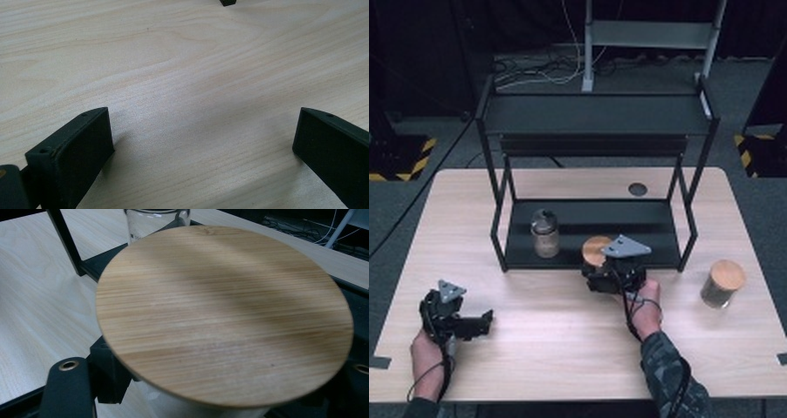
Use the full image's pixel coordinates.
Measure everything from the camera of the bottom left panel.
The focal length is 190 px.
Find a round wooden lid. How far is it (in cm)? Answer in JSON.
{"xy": [224, 313], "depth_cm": 6.6}
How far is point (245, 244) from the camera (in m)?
0.092
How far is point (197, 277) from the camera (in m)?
0.077
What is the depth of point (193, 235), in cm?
9.4
